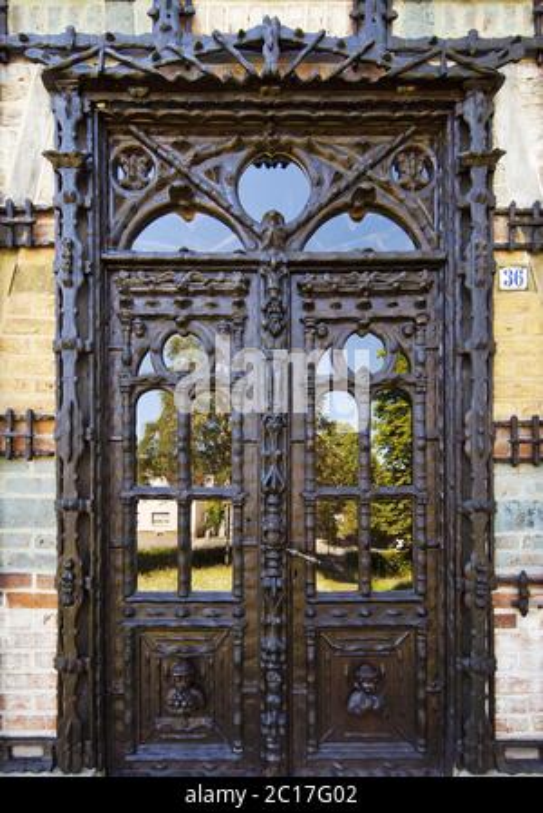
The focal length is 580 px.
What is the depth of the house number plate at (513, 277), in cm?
274.0
